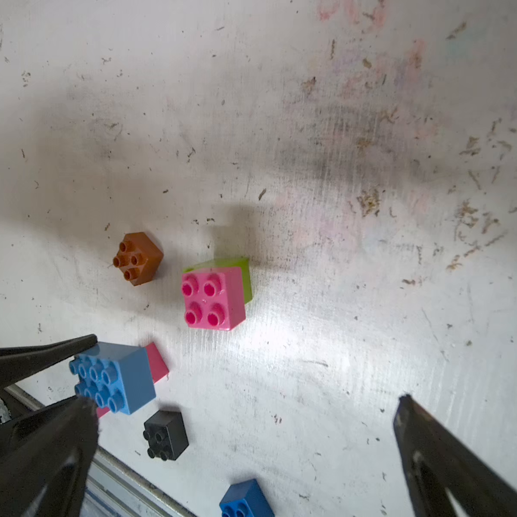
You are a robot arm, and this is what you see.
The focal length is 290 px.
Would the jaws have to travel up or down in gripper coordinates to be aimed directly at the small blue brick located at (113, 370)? It's down in the gripper's frame.
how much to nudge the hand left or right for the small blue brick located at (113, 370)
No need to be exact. 9 centimeters to the left, roughly.
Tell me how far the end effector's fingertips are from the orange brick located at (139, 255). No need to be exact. 18 centimeters.
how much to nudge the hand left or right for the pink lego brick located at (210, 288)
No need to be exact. Close to 2 centimeters to the left.
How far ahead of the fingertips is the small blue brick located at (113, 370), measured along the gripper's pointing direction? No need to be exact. Something like 7 centimeters.
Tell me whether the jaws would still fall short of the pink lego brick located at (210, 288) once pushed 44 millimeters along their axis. yep
